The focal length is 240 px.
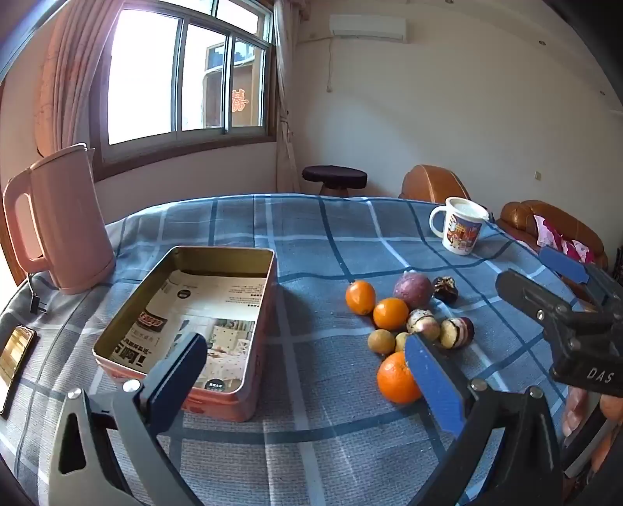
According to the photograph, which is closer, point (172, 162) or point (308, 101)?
point (172, 162)

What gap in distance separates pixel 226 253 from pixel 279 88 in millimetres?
2317

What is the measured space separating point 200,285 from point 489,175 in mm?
2837

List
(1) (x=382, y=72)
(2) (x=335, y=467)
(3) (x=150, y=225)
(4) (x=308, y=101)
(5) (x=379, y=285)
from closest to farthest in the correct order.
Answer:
(2) (x=335, y=467), (5) (x=379, y=285), (3) (x=150, y=225), (1) (x=382, y=72), (4) (x=308, y=101)

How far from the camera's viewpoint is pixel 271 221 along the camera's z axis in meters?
0.419

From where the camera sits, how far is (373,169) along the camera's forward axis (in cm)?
230.9

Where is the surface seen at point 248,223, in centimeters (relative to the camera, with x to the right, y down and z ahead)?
(-10.0, -7.6, 41.1)

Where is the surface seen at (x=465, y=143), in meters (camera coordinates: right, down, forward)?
(1.672, -1.279, 1.810)

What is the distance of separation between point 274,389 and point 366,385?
0.269 feet

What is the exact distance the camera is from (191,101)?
3.884 feet

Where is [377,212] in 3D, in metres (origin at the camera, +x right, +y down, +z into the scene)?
(0.150, -0.110, 0.464)

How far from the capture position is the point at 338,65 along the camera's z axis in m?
1.822

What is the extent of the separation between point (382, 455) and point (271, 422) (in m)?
0.091

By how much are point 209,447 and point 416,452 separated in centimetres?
16.1

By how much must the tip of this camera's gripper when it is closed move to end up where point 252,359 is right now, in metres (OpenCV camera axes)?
(-0.039, 0.034, 0.034)

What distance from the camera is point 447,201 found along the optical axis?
16.18 inches

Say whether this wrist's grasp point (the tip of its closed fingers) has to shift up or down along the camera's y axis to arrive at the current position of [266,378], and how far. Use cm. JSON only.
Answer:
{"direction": "down", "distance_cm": 6.5}

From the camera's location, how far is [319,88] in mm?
2018

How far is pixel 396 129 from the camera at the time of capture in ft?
6.605

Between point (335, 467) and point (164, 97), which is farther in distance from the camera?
point (164, 97)

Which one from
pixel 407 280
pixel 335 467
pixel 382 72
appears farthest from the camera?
pixel 382 72

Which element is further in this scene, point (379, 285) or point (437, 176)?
point (437, 176)

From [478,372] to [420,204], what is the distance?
1.352 ft

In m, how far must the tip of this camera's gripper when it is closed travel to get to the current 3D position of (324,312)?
0.141

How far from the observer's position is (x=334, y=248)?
0.397 meters

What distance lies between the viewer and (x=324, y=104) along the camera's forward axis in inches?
82.76

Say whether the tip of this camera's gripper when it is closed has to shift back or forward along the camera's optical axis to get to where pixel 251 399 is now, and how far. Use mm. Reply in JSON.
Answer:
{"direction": "forward", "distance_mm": 22}
